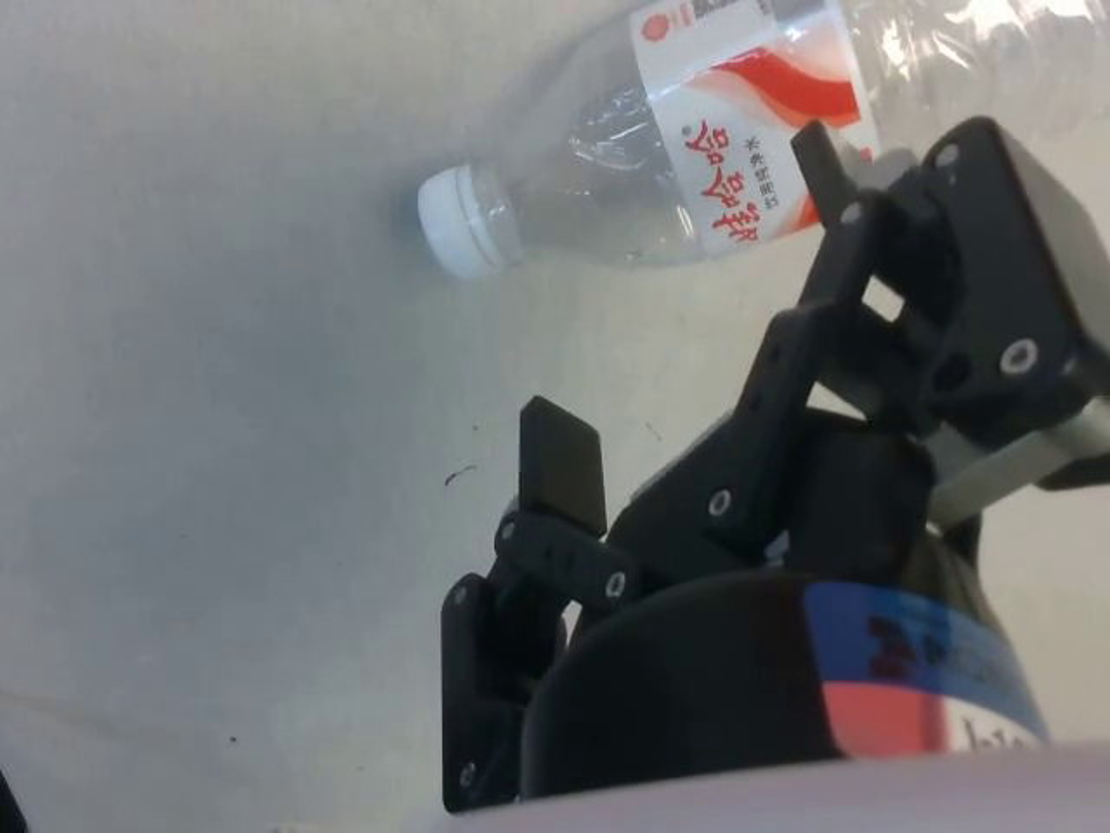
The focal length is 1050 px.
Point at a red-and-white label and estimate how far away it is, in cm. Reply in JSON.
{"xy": [737, 73], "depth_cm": 25.4}
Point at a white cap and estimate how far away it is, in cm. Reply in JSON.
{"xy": [453, 217], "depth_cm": 29.2}
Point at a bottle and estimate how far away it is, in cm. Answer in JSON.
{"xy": [652, 160], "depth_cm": 26.7}
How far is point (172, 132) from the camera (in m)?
0.32
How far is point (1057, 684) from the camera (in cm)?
50.5
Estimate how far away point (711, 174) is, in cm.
26.6
